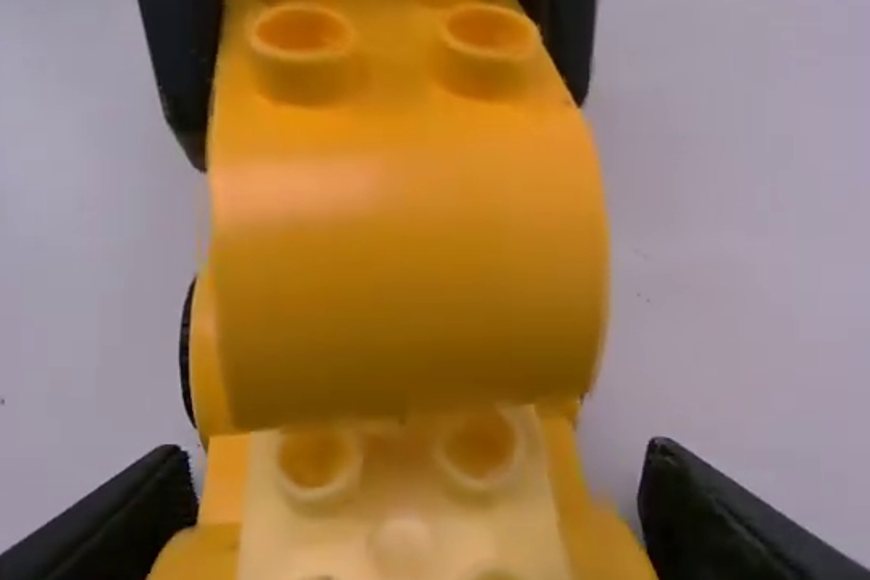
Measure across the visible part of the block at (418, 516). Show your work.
Physical span ≈ 2.9 cm
Edges: (244, 516), (556, 516)
Span in pixels = 556 − 244 = 312 px
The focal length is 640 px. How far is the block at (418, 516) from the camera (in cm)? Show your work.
Depth = focal length × physical span ÷ span in pixels = 640 × 2.9 ÷ 312 = 5.9 cm
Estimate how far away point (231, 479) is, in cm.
7.0
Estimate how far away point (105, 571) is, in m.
0.070
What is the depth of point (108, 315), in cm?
12.6
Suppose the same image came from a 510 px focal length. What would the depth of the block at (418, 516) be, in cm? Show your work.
Depth = focal length × physical span ÷ span in pixels = 510 × 2.9 ÷ 312 = 4.7 cm
